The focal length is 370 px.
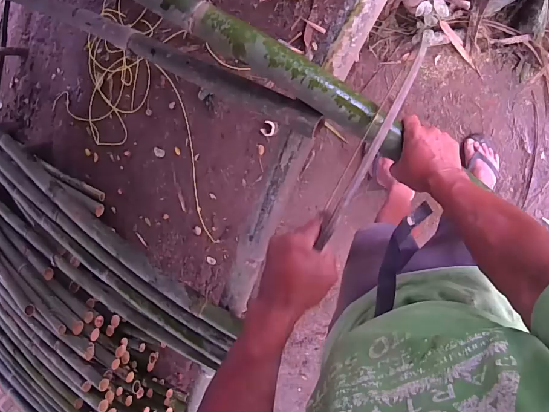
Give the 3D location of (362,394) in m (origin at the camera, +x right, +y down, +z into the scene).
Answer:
(0.061, 0.151, 0.264)

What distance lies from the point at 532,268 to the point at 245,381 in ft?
0.99

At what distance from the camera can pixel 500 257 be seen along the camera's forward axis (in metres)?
0.32

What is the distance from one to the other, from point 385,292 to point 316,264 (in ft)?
0.41

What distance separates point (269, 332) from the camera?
36.5 cm

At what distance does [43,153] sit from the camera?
1.86 m

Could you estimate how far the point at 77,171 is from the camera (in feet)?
5.81

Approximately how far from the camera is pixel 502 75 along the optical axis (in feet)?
2.99

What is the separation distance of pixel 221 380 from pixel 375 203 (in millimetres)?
951

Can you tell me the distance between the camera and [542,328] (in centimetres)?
22.6

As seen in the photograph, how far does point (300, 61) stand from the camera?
0.49m

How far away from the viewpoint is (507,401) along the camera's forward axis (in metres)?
0.17

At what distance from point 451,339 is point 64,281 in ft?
4.69

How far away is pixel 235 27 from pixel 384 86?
0.73 metres

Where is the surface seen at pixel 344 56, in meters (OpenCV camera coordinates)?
(0.096, -0.222, 0.516)

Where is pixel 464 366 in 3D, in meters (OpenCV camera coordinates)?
(0.136, 0.124, 0.235)

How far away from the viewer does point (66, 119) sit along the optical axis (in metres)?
1.75
